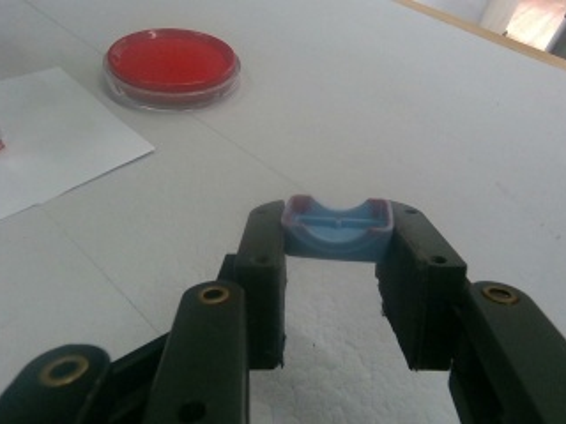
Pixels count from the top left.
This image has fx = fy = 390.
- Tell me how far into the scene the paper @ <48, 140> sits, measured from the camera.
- 193 mm
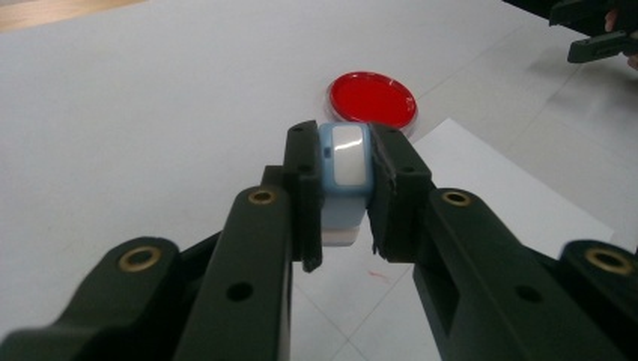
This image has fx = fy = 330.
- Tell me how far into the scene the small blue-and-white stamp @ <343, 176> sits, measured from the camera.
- 101 mm
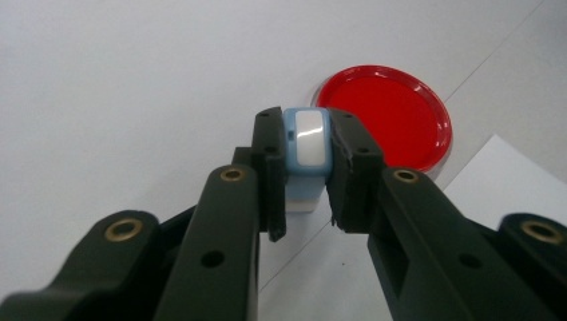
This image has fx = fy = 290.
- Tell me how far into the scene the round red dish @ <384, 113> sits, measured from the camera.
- 163 mm
